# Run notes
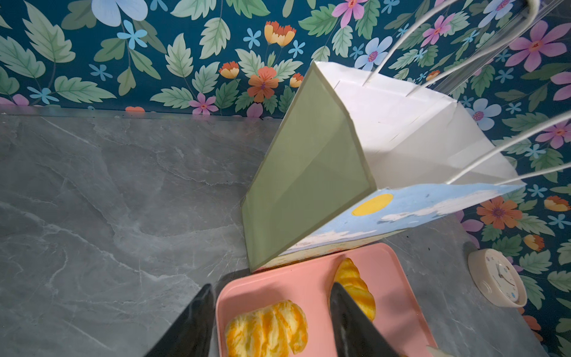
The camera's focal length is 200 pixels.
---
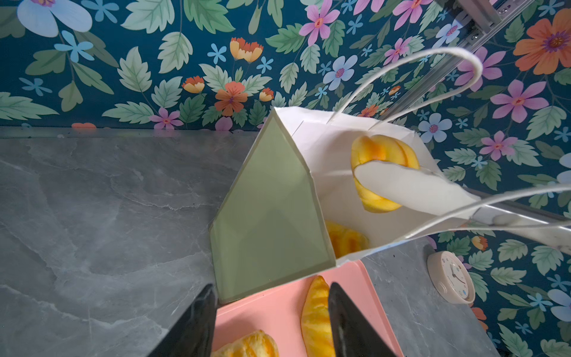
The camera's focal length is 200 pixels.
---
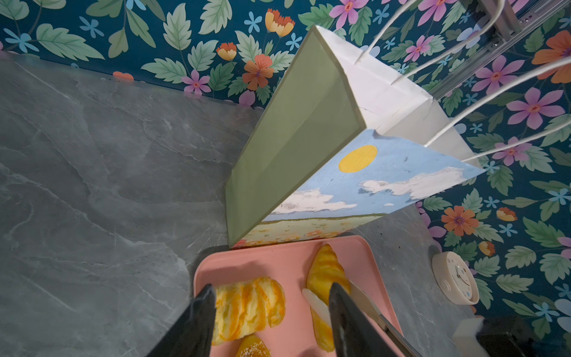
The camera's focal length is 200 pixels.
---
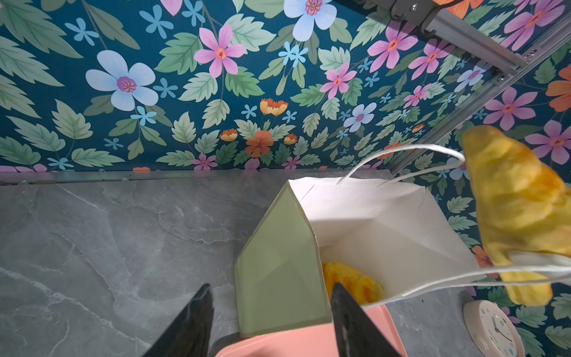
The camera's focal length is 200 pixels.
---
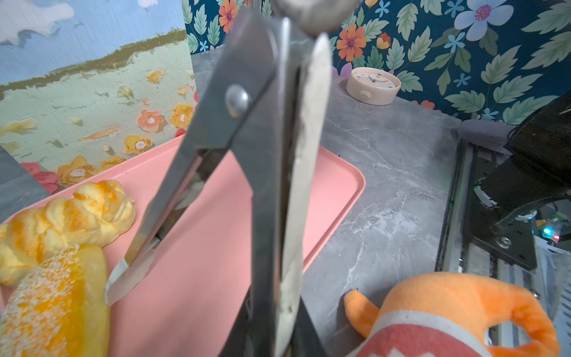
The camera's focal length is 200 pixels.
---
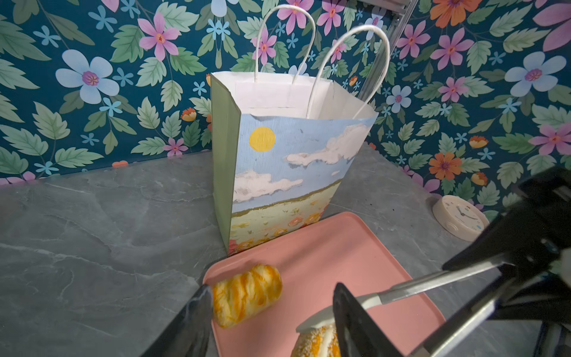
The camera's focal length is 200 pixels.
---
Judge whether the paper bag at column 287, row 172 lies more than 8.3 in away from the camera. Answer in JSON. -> {"value": true}
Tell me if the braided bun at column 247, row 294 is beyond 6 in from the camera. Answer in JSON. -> {"value": true}
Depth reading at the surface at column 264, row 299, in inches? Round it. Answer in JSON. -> {"value_in": 12}
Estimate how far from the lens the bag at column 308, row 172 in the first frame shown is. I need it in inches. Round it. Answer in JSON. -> {"value_in": 7}
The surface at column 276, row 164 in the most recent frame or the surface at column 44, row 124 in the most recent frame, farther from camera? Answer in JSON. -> {"value": "surface at column 44, row 124 in the most recent frame"}
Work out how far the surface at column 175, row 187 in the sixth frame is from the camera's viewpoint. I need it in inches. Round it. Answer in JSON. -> {"value_in": 18}
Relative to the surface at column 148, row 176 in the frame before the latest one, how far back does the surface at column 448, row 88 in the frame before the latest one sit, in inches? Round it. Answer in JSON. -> {"value_in": 9}
